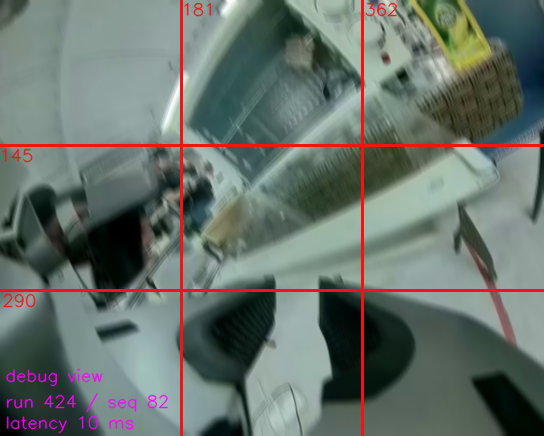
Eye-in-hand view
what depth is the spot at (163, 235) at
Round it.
About 244 cm.
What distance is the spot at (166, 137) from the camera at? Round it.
Around 333 cm.
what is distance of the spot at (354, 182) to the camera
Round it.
Estimated at 16 cm.
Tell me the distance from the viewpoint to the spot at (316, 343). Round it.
70 cm.
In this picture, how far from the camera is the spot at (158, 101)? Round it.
Maybe 229 cm.
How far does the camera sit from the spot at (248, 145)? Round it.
Looks like 43 cm.
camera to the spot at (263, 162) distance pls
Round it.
About 45 cm from the camera.
